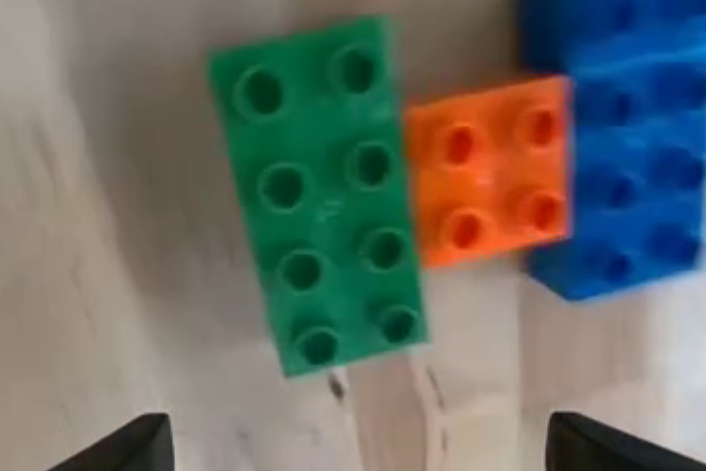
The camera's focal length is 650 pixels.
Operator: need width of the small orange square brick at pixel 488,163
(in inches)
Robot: approximately 1.3 in
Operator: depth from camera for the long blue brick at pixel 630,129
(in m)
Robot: approximately 0.131 m
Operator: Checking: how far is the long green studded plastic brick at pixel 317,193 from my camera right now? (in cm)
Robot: approximately 11.8 cm
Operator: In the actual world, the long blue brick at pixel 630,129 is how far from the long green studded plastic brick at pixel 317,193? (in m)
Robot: approximately 0.067 m
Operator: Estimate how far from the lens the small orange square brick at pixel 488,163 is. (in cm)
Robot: approximately 12.6 cm
